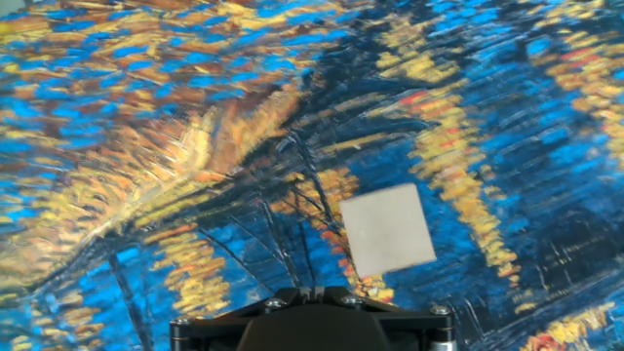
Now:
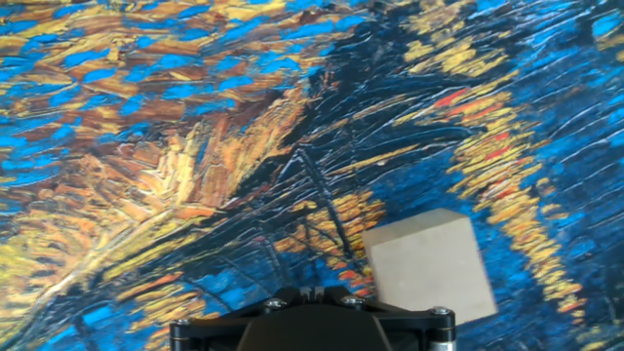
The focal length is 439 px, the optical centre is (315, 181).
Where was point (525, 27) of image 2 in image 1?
[472, 45]
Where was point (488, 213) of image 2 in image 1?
[441, 191]
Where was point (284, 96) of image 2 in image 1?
[281, 89]
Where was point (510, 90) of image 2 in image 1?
[459, 93]
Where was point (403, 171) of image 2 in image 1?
[373, 153]
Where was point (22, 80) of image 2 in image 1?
[80, 66]
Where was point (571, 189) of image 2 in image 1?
[510, 176]
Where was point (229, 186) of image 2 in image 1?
[236, 158]
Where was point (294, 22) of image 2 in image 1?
[292, 33]
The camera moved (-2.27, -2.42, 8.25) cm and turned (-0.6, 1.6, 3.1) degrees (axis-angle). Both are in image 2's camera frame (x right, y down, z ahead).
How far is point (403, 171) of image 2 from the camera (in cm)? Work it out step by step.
Match in image 1: (373, 153)
Lens distortion: small
Corrected for the turn = (373, 153) rotated by (0.6, -1.6, -3.1) degrees = (359, 146)
Disparity in x = 359 - 403 = -44 px
Pixels from centre = 359 - 315 = 44 px
Depth = (focal length · move right - pixels from centre · move ahead) / disparity = (439 · (-2.27) - 44 · 8.25) / (-44) = (-996.53 - 363) / (-44) = -1359.53 / (-44) = 30.9 cm
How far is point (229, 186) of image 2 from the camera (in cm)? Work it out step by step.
Match in image 1: (236, 158)
Lens distortion: small
Corrected for the turn = (236, 158) rotated by (0.6, -1.6, -3.1) degrees = (222, 158)
Disparity in y = 158 - 186 = -28 px
Pixels from centre = 158 - 181 = -23 px
Depth = (focal length · move down - pixels from centre · move ahead) / disparity = (439 · (-2.42) - (-23) · 8.25) / (-28) = (-1062.38 - (-189.75)) / (-28) = -872.63 / (-28) = 31.2 cm
